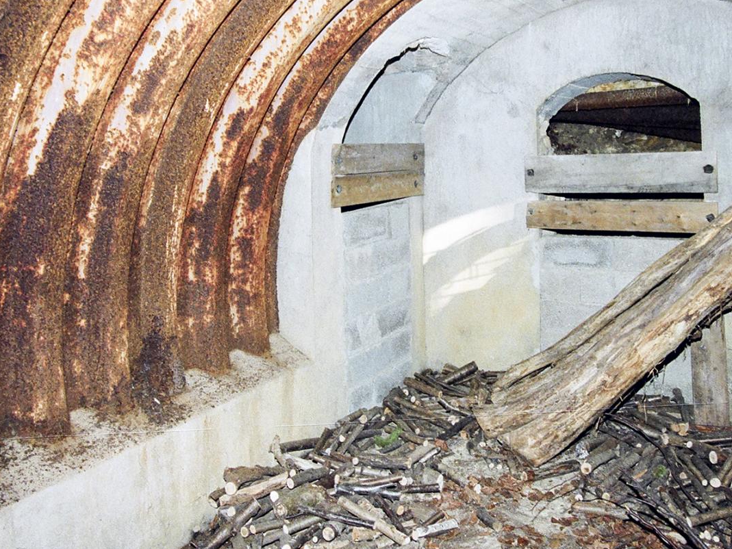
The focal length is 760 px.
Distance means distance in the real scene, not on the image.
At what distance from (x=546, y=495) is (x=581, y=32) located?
4924mm

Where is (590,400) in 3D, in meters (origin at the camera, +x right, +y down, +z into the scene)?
(2.02, 1.13, 6.66)

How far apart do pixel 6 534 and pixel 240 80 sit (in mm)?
3733

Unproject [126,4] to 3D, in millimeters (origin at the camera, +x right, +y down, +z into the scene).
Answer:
(-1459, -1653, 4774)

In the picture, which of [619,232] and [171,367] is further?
[619,232]

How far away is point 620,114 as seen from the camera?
10312 mm

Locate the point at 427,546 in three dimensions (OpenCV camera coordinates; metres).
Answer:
(0.50, 2.18, 6.02)

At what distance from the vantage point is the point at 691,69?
25.1ft

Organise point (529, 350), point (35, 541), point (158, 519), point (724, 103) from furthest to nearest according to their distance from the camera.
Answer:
1. point (529, 350)
2. point (724, 103)
3. point (158, 519)
4. point (35, 541)

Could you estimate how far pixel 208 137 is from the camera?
646cm

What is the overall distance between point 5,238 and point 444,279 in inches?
215

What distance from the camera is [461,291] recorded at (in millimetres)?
9328

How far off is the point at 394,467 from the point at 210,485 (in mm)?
1672

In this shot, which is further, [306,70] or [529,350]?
[529,350]

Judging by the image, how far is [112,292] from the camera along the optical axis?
5913 millimetres

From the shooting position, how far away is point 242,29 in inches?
227

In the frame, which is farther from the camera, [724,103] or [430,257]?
[430,257]

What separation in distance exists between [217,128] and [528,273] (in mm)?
4220

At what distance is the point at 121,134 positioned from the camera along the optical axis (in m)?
5.51

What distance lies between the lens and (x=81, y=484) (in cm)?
529

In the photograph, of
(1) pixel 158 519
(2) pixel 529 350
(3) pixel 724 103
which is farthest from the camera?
(2) pixel 529 350

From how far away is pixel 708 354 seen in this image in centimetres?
757

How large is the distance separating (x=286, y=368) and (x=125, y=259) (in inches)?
80.7
